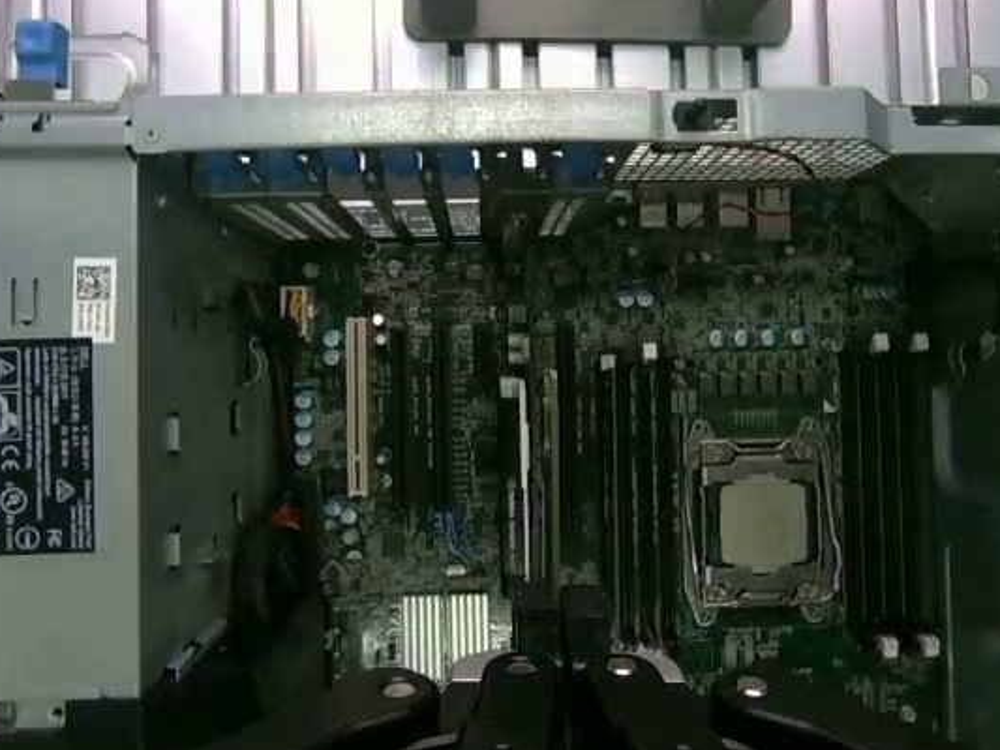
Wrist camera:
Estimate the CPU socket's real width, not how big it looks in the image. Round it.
3 in.

